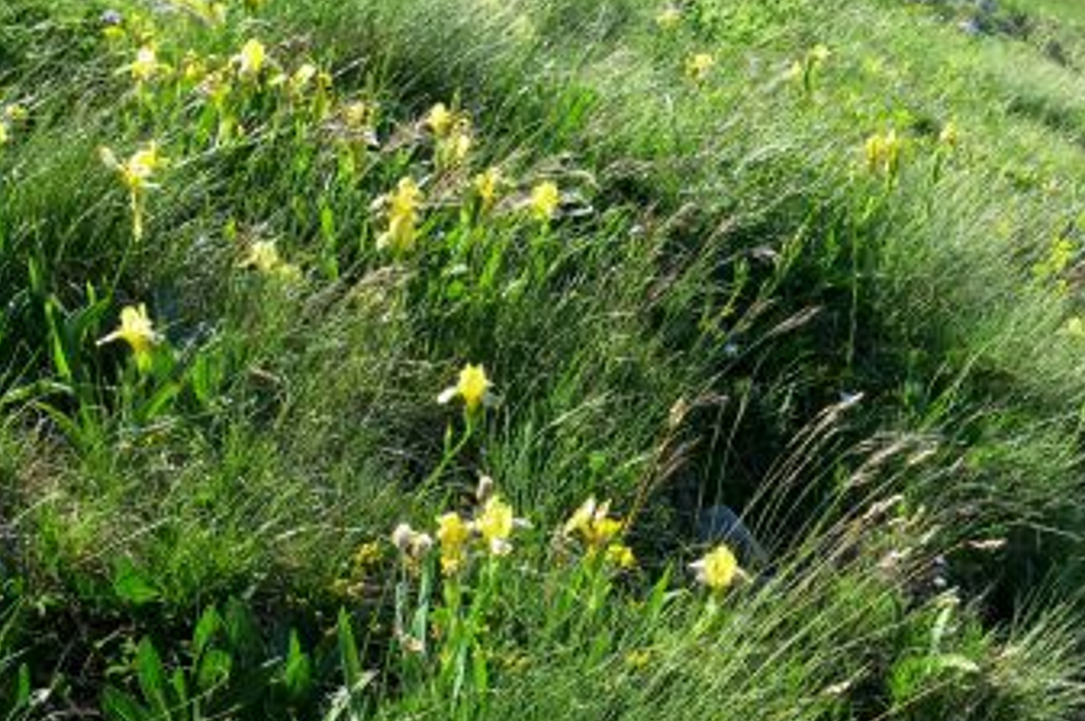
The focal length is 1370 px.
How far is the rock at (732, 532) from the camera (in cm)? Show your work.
Opposite edges: (697, 518), (769, 555)
Physical size ≈ 23.0 cm
Size in pixels = √((769 − 697)² + (555 − 518)²) = 81 px
Depth = focal length × physical size / size in pixels = 1370 × 23.0 / 81 = 389.0 cm
